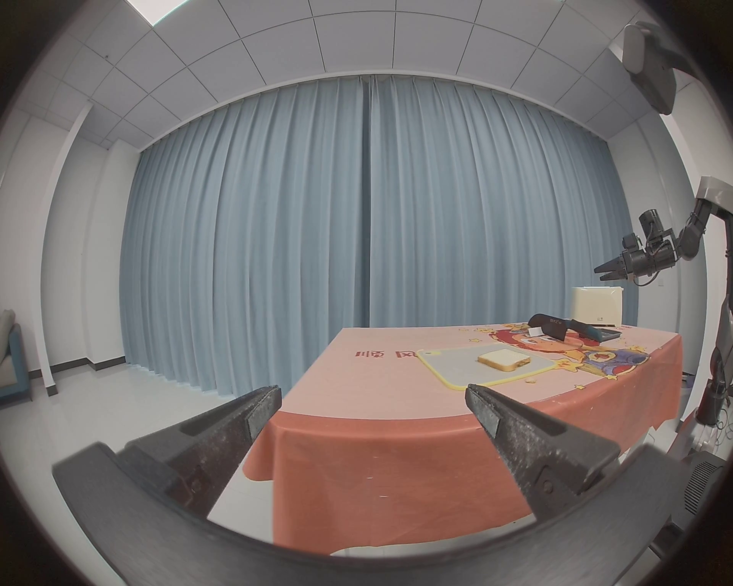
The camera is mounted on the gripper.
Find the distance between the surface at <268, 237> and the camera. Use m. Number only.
1.29
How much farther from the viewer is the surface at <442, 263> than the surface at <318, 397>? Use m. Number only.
0.99
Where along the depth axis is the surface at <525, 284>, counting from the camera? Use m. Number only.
1.22
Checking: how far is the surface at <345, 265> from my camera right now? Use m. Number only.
1.25
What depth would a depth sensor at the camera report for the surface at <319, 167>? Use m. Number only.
1.27
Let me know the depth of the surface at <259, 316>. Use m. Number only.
1.31
